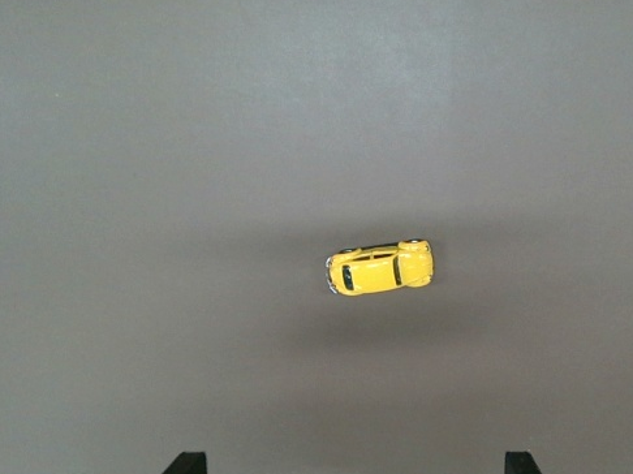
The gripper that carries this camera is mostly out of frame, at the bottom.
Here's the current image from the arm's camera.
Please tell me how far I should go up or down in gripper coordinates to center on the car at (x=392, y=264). 3.8 cm up.
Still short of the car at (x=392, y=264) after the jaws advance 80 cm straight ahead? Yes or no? No.
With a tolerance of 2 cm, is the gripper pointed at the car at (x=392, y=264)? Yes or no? No.
